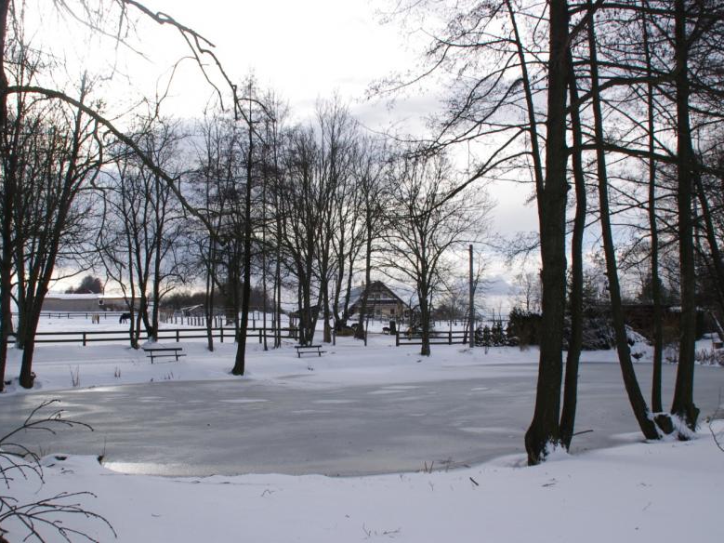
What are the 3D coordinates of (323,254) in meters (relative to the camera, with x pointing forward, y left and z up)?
(39.28, 2.60, 1.16)

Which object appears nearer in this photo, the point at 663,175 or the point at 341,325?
the point at 663,175

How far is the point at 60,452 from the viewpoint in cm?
873

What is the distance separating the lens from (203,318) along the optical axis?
59.1 metres

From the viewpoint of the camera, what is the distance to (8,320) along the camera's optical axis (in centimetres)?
1843

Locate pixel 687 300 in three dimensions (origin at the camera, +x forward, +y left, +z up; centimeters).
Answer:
(1041, -571, -52)

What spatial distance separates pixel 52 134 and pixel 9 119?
1158 millimetres

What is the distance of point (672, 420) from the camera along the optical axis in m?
9.51

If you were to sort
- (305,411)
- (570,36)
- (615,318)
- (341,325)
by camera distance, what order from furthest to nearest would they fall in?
(341,325)
(305,411)
(615,318)
(570,36)

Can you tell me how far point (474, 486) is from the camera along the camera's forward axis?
214 inches

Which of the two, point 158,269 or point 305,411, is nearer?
point 305,411

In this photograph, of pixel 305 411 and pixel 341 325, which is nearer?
pixel 305 411

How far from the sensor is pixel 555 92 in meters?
7.72

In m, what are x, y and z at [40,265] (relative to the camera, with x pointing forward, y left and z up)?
(18.34, 10.31, 0.19)

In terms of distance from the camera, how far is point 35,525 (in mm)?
3269

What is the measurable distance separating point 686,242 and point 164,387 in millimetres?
15559

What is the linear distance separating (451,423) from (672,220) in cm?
661

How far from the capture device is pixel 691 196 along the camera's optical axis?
11018 mm

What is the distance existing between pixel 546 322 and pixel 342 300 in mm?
55957

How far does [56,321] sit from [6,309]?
49.5 m

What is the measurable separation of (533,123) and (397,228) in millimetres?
2651

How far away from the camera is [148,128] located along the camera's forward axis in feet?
19.1

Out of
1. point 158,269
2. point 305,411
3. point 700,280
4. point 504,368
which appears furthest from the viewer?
point 158,269
